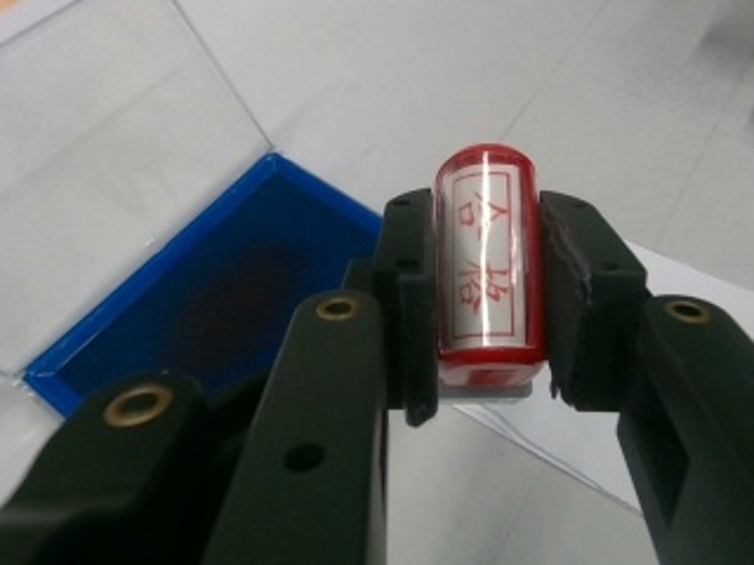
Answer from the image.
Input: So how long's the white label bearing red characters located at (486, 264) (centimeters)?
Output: 4 centimetres
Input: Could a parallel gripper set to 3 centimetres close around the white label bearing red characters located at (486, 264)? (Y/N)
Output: Y
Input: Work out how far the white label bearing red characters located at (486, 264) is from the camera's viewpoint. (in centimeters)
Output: 10 centimetres
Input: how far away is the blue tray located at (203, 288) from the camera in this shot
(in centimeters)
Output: 20 centimetres
